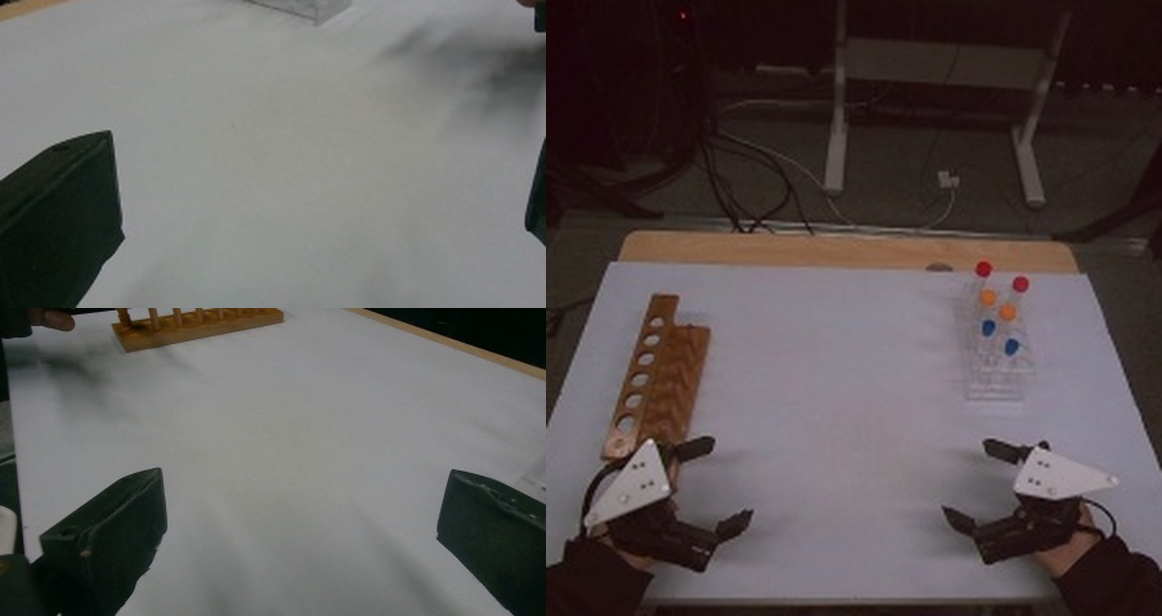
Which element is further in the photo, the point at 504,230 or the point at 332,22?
the point at 332,22

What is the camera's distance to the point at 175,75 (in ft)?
1.07

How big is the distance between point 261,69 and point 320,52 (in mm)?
62

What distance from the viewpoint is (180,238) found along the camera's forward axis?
20.6 cm

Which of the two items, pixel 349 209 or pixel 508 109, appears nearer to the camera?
pixel 349 209

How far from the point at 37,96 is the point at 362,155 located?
0.766 feet

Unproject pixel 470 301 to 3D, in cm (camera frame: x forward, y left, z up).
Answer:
(18.2, -8.6, -6.4)

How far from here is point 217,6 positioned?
1.454 ft

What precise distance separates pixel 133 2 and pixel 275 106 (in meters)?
0.25

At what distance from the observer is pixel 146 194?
0.747 feet

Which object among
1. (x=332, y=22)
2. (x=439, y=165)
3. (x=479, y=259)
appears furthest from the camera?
(x=332, y=22)

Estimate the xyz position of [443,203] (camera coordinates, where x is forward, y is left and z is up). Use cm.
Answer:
(22.6, -9.3, -2.7)

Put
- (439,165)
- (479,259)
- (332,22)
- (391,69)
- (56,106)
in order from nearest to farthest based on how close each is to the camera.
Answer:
(479,259) < (439,165) < (56,106) < (391,69) < (332,22)

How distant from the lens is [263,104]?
298mm

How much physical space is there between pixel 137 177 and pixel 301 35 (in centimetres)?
22.4

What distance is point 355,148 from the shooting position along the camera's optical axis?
0.859 ft

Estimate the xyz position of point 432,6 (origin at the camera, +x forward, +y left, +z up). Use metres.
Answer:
(0.459, -0.181, 0.168)

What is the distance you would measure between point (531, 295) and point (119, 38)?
0.36m

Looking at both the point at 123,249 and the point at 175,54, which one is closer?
the point at 123,249

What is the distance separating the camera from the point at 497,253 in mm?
201

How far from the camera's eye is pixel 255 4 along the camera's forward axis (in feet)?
1.48

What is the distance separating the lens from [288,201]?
0.23 meters

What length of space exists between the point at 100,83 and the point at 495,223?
0.924ft
